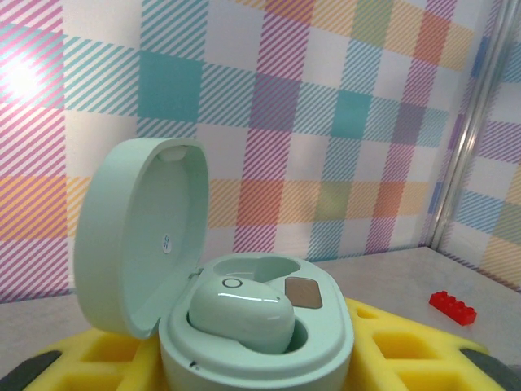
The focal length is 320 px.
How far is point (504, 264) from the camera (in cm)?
74.8
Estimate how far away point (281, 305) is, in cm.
6.1
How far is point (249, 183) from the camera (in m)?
0.56
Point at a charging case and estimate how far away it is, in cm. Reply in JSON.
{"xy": [142, 231], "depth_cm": 7.1}
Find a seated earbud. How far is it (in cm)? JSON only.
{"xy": [241, 309], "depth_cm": 5.8}
